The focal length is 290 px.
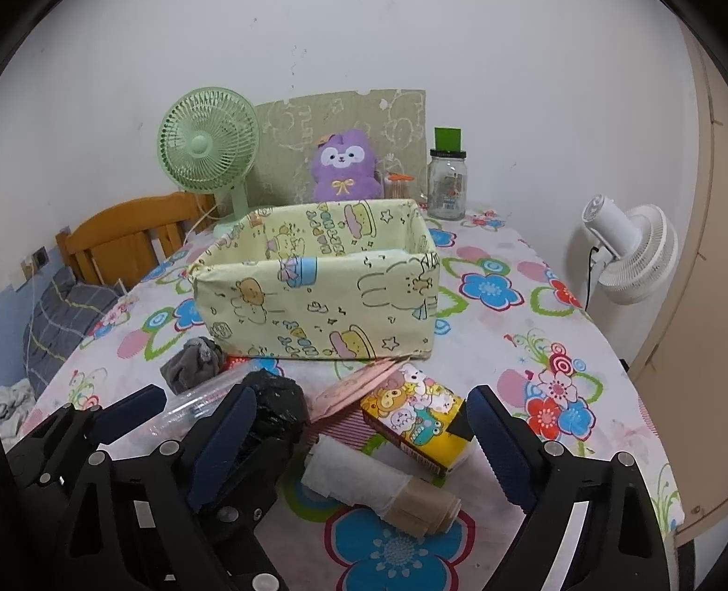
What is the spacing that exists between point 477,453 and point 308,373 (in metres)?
0.150

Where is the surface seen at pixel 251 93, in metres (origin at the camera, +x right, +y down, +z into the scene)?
(-0.268, -0.495, 0.532)

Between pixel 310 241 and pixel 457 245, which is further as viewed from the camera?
pixel 457 245

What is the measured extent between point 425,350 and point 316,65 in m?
0.654

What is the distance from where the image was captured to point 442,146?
47.7 cm

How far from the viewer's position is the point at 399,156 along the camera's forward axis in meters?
0.613

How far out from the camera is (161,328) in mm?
298

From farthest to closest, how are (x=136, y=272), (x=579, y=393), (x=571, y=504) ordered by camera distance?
1. (x=136, y=272)
2. (x=579, y=393)
3. (x=571, y=504)

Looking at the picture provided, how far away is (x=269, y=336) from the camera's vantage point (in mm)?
228

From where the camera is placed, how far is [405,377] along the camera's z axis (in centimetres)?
19.5

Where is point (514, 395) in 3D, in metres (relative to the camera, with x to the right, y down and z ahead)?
(0.119, 0.078, 0.195)

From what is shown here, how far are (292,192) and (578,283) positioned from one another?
2.925 feet

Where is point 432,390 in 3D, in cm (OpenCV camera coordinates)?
(4.7, 6.4, 18.3)

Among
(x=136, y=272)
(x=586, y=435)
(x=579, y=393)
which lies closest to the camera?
(x=586, y=435)

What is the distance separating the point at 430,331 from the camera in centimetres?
22.2

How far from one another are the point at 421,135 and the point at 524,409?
1.983 feet

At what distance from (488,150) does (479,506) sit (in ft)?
2.274

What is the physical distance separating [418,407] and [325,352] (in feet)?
0.314

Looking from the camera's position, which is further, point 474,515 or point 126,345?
point 126,345

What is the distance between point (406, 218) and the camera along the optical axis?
31.4 cm

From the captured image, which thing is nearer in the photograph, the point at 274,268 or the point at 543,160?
the point at 274,268

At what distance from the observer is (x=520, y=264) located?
14.78 inches

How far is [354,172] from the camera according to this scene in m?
0.535
